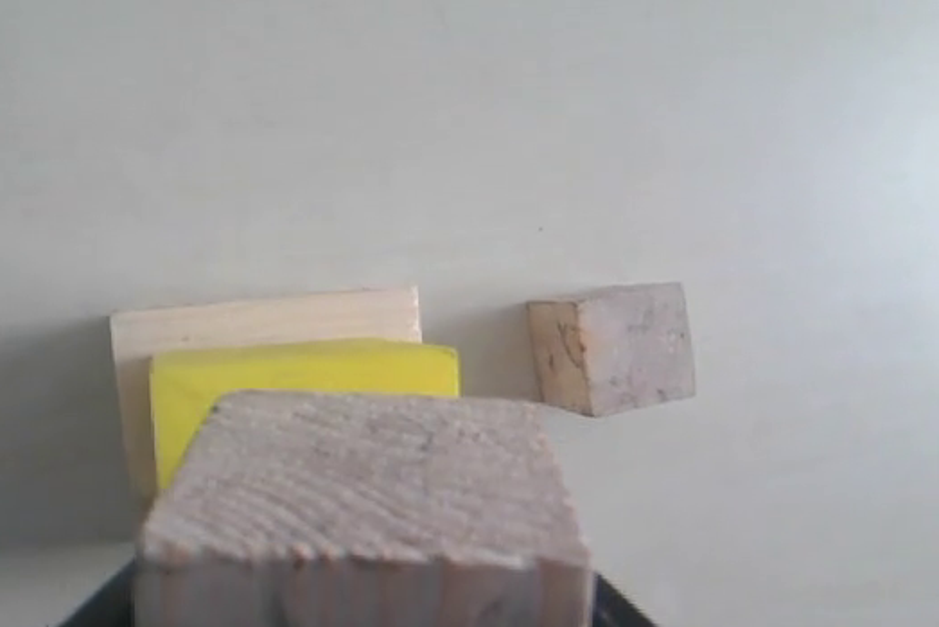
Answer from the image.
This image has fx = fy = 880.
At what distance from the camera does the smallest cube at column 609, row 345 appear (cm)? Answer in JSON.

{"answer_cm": 28.9}

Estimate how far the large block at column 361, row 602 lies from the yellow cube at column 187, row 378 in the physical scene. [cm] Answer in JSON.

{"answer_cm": 8.8}

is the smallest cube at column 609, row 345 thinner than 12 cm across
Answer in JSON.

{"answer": true}

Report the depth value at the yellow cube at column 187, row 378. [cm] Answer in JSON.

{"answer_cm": 16.3}

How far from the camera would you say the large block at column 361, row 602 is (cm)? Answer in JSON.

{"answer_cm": 8.4}

